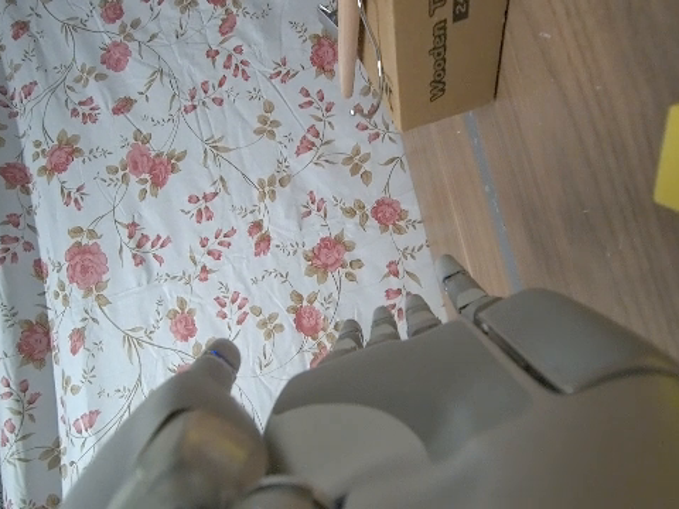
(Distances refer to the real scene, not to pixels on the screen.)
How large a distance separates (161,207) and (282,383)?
367 mm

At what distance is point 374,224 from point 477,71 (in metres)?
0.340

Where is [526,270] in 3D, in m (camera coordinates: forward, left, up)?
(0.232, -0.137, -0.011)

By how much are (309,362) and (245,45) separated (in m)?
0.545

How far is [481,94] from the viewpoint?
21.5 cm

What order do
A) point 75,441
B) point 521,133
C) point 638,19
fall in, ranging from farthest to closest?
point 75,441, point 521,133, point 638,19

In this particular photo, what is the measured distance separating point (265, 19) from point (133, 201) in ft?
1.305

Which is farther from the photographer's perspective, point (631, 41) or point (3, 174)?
point (3, 174)

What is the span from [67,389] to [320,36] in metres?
0.743

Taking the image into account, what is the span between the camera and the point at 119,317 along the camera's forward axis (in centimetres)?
55.7

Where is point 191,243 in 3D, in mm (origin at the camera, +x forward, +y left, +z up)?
(564, 267, 17)

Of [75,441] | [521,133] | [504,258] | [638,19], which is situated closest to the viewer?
[638,19]

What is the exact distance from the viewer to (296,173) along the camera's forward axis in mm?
561

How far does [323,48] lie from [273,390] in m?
0.563

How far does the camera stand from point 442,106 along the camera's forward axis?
21.6 centimetres

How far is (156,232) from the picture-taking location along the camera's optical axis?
1.875 ft

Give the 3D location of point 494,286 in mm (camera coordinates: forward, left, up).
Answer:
(296, -144, -28)

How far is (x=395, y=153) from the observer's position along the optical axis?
54.7 cm

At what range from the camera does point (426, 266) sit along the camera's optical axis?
0.524m

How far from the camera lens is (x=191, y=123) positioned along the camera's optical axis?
0.590 meters

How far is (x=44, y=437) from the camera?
55.9 centimetres

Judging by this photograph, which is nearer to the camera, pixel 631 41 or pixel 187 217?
pixel 631 41

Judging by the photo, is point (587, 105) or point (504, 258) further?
point (504, 258)
